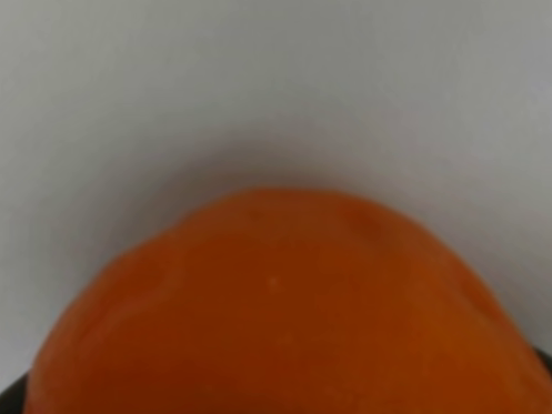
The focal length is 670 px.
(1) what is distance of pixel [320, 140] to the camera
Report lengths in cm. Tell me briefly.
Solution: Its depth is about 13.7 centimeters.
(2) Find the depth of pixel [247, 62]. Report lengths in cm. Tell me briefly.
Solution: About 13.3 centimeters from the camera.
(3) what is distance of pixel [304, 74] to the camera
Report lengths in cm. Tell me briefly.
Solution: Close to 13.3 centimeters.
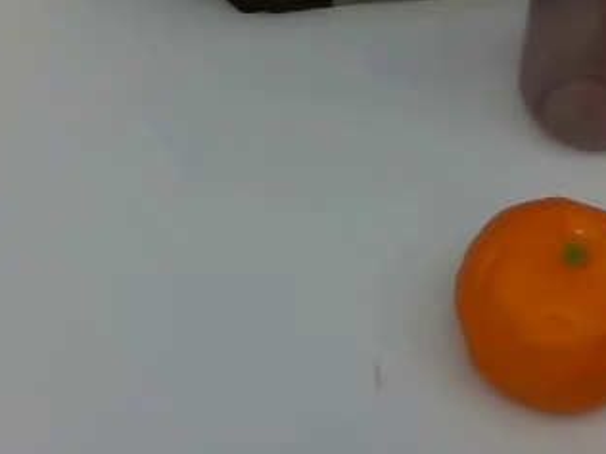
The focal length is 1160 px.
(4) what is distance of pixel [353, 418] to the camera
Report lengths in cm. Tell me briefly.
Solution: Its depth is about 42.5 centimeters.
(5) Find the depth of pixel [54, 267]. Report lengths in cm. Tell me briefly.
Solution: About 46.6 centimeters from the camera.
(6) what is distance of pixel [133, 385] to the camera
Report lengths in cm. Tell me briefly.
Solution: Close to 43.4 centimeters.
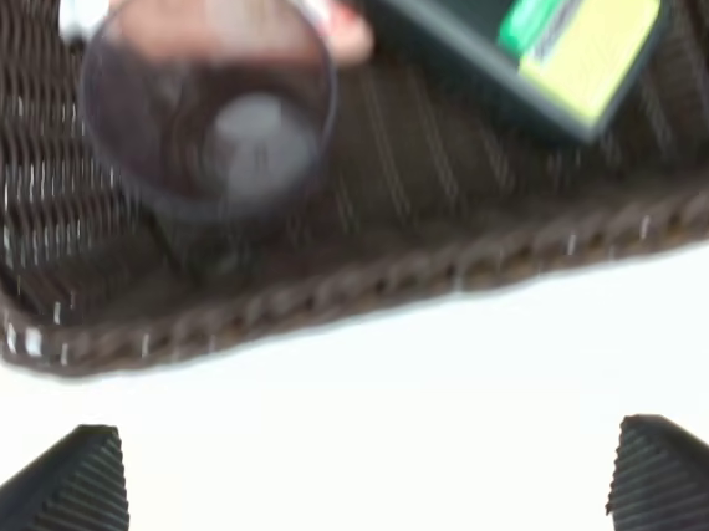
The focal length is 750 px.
(7) what is distance of pixel [404, 461] to the camera
Report lengths in cm. Tell me briefly.
Solution: Its depth is about 33.8 centimeters.
(8) Find the depth of pixel [245, 453]. Report lengths in cm. Tell me briefly.
Solution: About 34.4 centimeters from the camera.
(9) what is distance of pixel [427, 374] to the camera
Report lengths in cm. Tell me briefly.
Solution: Close to 33.6 centimeters.
